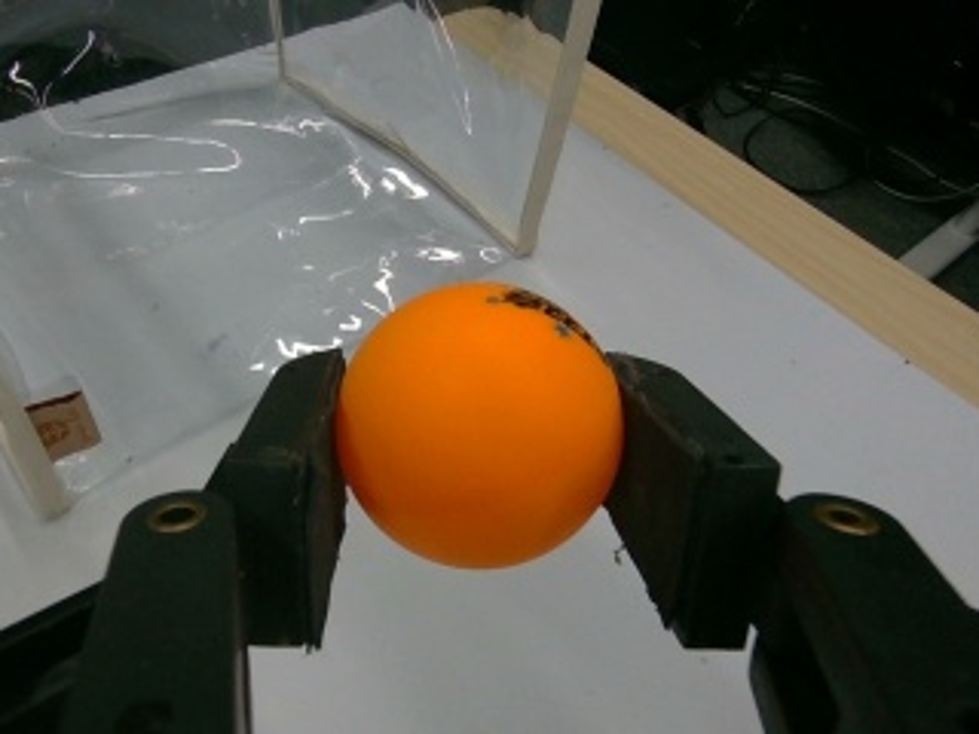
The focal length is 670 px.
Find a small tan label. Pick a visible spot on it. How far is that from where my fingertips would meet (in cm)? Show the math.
Where the fingertips would meet: at (470, 404), depth ≈ 11.2 cm
Small tan label: at (59, 417), depth ≈ 21.3 cm
Forward = object depth − fingertip depth = 21.3 − 11.2 = 10.1 cm
Right of the fingertips ≈ -12.4 cm
Down from the fingertips ≈ 1.0 cm
Straight-line distance = √(forward² + right² + down²) = √(10.1² + (-12.4)² + 1.0²) = 16.0 cm
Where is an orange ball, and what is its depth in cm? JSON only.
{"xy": [478, 402], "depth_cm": 6.7}
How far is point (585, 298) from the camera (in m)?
0.33
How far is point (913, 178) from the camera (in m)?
1.48
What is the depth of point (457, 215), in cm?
35.7
